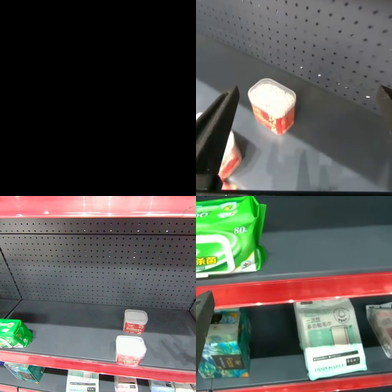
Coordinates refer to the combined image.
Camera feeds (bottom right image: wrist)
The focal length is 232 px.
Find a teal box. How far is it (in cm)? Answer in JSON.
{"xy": [225, 346], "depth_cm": 56.5}
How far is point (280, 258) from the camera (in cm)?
40.0
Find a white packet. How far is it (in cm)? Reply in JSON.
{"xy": [330, 339], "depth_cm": 68.6}
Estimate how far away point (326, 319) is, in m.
0.697
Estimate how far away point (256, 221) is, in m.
0.308
